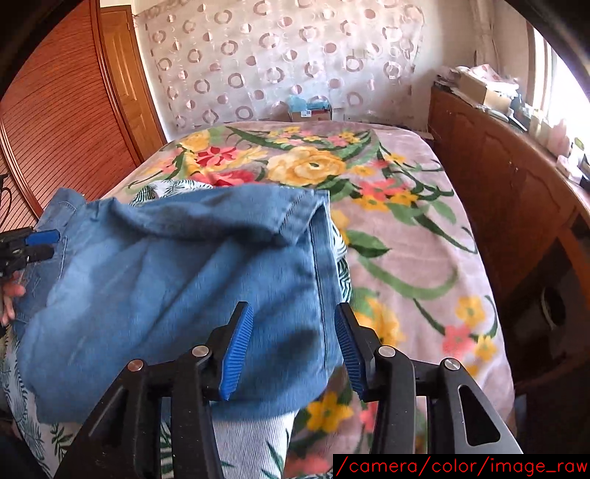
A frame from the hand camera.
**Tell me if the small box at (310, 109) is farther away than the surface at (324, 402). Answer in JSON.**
{"result": true}

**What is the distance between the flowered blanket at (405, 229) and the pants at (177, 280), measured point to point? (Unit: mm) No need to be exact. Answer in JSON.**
{"result_mm": 537}

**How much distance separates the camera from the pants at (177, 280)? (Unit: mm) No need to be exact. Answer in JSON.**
{"result_mm": 155}

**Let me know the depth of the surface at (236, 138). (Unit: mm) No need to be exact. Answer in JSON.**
{"result_mm": 1019}

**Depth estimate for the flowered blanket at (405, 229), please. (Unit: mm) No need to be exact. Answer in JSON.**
{"result_mm": 531}

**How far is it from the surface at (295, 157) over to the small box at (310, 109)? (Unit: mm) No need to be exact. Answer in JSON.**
{"result_mm": 884}

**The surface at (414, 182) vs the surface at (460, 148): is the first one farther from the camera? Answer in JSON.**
{"result": false}

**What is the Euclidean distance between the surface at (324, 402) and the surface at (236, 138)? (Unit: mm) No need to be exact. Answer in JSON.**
{"result_mm": 1132}

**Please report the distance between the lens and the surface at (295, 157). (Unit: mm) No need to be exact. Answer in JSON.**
{"result_mm": 836}

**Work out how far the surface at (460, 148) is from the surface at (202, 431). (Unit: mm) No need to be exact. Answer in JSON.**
{"result_mm": 1591}

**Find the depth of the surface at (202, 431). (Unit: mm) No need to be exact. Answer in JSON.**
{"result_mm": 41}

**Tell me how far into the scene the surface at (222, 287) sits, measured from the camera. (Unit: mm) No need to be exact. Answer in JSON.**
{"result_mm": 145}

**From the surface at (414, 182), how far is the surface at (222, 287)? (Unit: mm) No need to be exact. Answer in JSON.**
{"result_mm": 720}

